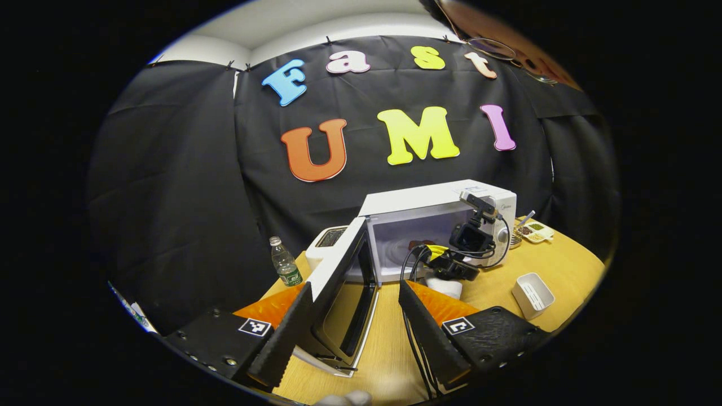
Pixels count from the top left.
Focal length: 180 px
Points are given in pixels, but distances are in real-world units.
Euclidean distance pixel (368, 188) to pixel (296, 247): 467 mm
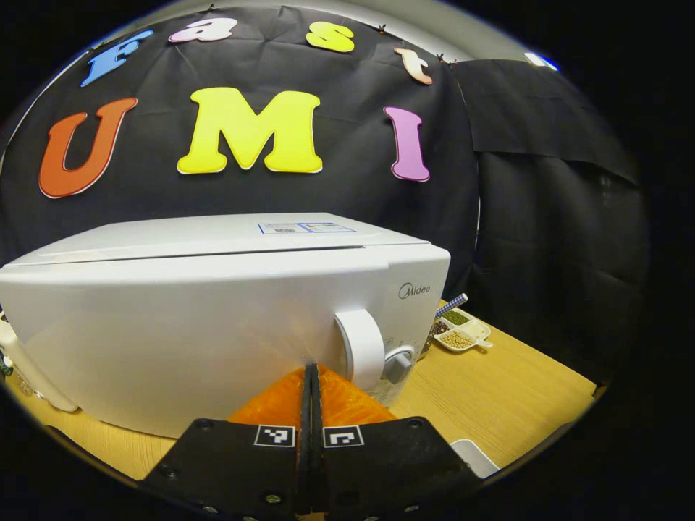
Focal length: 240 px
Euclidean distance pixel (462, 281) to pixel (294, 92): 943 mm
